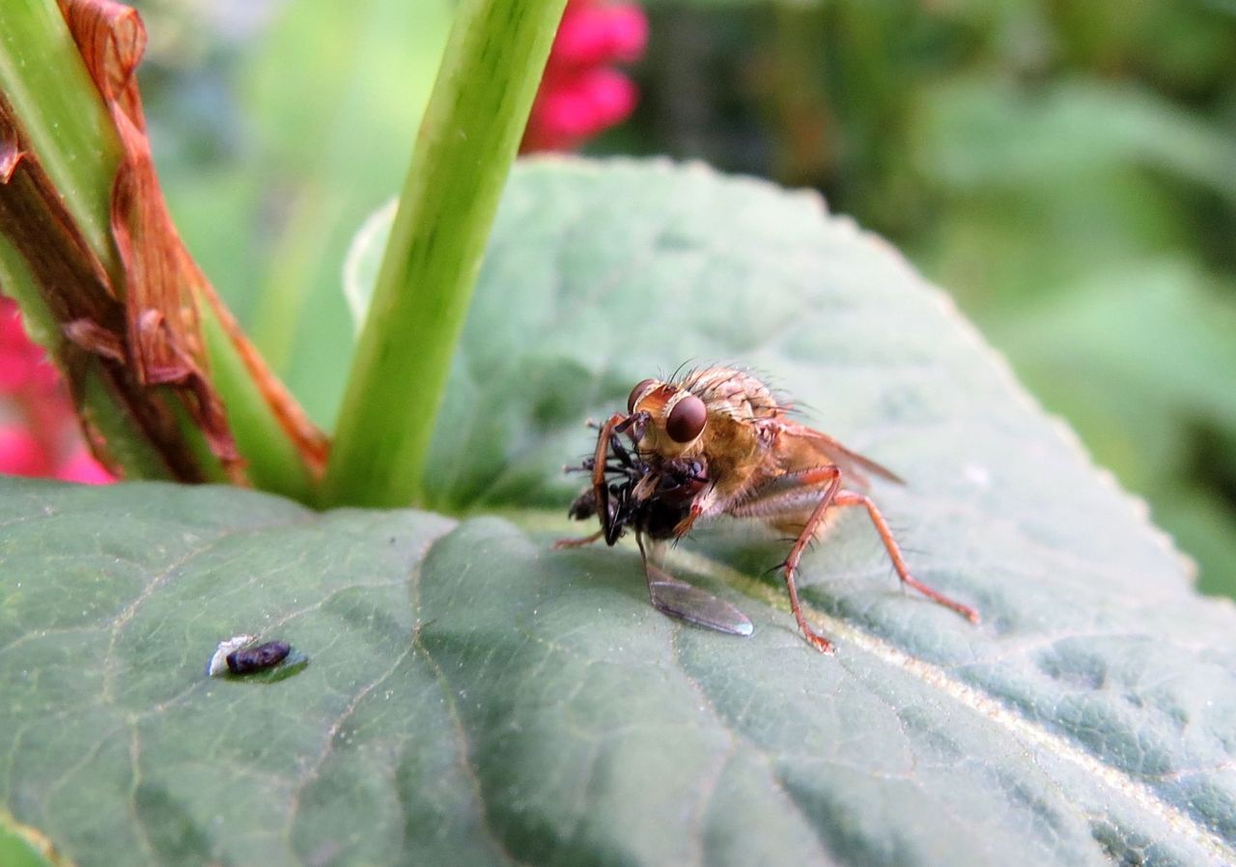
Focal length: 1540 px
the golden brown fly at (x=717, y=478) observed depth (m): 0.041
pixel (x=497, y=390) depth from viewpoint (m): 0.045
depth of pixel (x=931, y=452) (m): 0.045
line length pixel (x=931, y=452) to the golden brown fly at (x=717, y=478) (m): 0.008
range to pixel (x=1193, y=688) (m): 0.036
